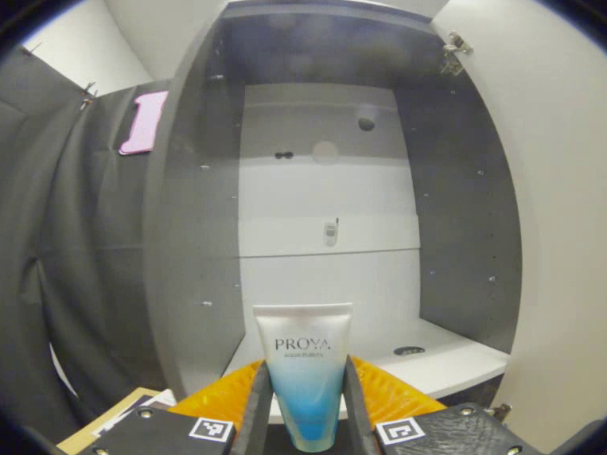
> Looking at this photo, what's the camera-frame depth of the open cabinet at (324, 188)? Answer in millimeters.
439
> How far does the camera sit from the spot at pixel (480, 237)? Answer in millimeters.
283
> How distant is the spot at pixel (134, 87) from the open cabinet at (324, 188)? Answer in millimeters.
988
